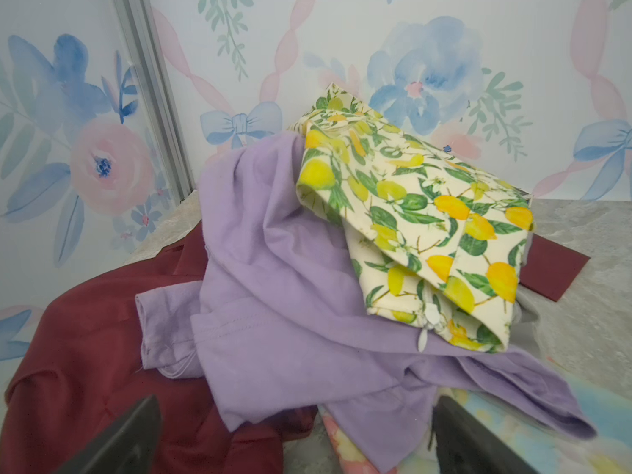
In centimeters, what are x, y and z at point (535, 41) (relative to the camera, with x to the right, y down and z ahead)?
(27.2, -22.8, 38.7)

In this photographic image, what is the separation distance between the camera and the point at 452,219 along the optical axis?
0.189 metres

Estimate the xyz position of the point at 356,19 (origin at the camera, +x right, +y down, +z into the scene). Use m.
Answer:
(0.052, -0.268, 0.392)

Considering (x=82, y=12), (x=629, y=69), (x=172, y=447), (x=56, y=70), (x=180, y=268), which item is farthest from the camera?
(x=629, y=69)

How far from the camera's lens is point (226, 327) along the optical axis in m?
0.177

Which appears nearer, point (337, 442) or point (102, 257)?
point (337, 442)

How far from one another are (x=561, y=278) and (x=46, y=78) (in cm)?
57.2

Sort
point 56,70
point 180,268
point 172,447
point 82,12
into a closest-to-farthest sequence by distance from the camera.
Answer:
point 172,447 < point 180,268 < point 56,70 < point 82,12

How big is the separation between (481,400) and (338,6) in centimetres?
43.6

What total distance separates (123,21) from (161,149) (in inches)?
6.45

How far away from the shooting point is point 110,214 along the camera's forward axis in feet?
1.246

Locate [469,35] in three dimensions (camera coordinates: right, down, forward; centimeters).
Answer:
(19.5, -24.1, 39.0)

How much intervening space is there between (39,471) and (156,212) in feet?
1.286

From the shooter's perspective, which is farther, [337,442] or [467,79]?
[467,79]

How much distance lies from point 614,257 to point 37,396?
20.94 inches

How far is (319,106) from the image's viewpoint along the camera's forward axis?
0.437 m

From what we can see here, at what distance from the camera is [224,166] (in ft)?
0.731

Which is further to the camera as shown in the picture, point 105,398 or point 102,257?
point 102,257

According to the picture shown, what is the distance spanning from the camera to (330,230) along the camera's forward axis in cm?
19.9

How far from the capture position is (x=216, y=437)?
16.6 centimetres

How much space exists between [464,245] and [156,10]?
1.637 feet

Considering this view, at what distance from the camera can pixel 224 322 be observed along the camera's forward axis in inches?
7.05

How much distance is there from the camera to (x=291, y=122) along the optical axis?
0.463 meters
